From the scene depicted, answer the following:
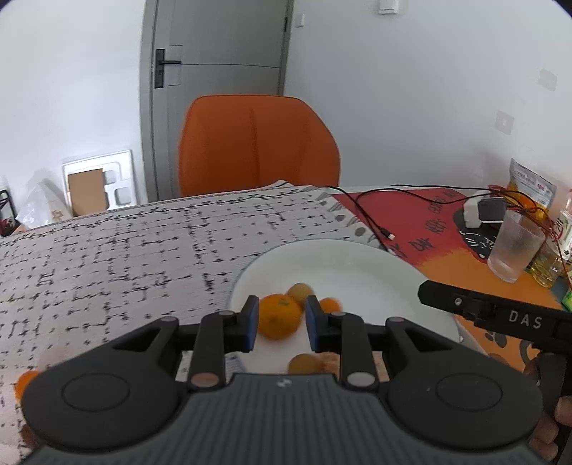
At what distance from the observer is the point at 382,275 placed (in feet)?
0.908

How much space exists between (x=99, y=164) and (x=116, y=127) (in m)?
0.235

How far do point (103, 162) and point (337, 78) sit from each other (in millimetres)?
1354

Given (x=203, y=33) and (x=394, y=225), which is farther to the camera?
(x=203, y=33)

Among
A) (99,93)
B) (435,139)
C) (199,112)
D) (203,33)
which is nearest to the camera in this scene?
(199,112)

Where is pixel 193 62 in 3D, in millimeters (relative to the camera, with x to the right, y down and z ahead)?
(-512, -994, 1199)

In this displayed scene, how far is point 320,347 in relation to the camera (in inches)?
3.83

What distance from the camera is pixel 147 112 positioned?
123.9 centimetres

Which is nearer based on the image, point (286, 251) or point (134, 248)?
point (286, 251)

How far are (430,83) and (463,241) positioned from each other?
590 millimetres

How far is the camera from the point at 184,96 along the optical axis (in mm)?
1292

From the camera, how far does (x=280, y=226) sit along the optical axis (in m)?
0.374

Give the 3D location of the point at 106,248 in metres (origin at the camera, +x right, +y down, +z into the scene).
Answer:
(-0.232, 0.012, 0.293)

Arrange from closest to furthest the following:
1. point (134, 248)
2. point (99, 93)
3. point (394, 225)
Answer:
1. point (134, 248)
2. point (394, 225)
3. point (99, 93)

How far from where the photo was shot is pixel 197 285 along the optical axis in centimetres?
26.4

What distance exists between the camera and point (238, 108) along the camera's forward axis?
0.659 meters

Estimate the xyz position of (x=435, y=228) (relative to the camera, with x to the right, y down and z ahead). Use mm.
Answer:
(289, -21, 449)

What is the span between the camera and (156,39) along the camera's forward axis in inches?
40.29

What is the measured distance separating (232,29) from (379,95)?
98.1cm

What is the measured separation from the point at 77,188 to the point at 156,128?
23.57 inches

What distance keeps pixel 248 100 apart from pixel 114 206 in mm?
1203

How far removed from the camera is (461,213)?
21.01 inches

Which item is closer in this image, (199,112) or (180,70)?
(199,112)
